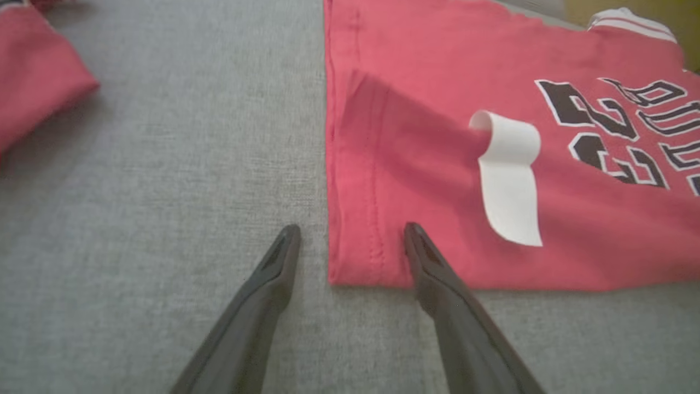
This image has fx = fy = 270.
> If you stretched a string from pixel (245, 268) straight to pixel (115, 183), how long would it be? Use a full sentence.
The real-world distance between pixel (245, 268) and pixel (115, 183) is approximately 59 mm.
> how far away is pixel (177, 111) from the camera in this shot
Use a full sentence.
Looking through the camera, pixel (177, 111) is about 115 mm away.
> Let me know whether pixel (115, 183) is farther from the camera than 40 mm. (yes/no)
Yes
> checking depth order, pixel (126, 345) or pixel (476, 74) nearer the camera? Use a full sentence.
Between pixel (126, 345) and pixel (476, 74), the one that comes first in depth is pixel (126, 345).
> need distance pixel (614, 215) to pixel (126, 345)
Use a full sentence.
The direct distance between pixel (614, 215) and pixel (126, 345) works out to 199 mm.
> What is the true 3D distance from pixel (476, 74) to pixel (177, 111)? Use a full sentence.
As the crow flies, pixel (476, 74) to pixel (177, 111) is 173 mm.
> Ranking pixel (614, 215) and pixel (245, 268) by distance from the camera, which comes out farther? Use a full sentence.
From the camera's viewpoint, the farther of pixel (614, 215) and pixel (245, 268) is pixel (614, 215).
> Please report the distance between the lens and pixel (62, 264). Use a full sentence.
Pixel (62, 264) lies at roughly 82 mm from the camera.
